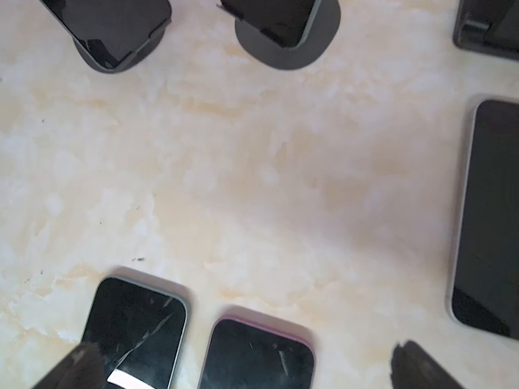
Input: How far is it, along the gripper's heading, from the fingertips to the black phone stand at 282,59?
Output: 224 mm
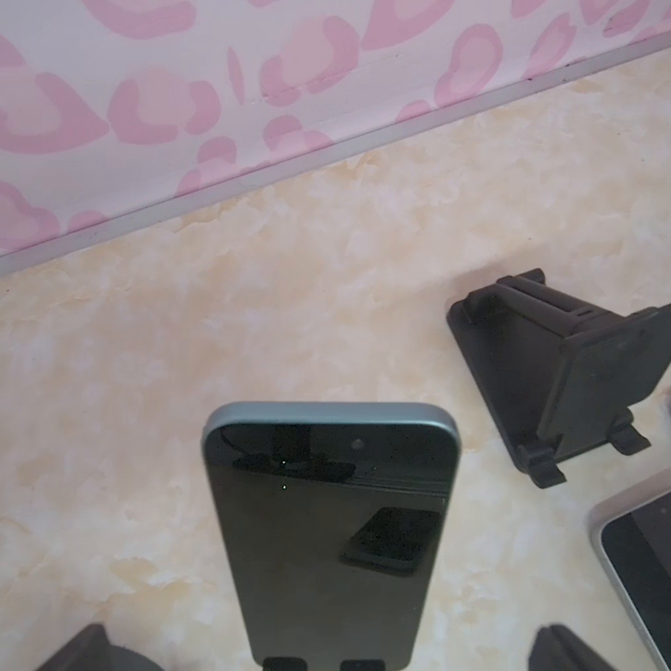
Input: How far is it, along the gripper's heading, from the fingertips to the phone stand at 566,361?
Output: 119 mm
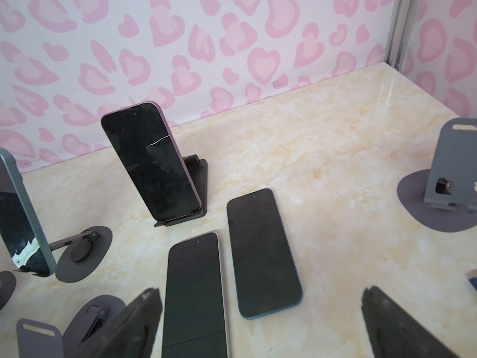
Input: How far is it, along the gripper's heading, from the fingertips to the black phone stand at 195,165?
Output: 284 mm
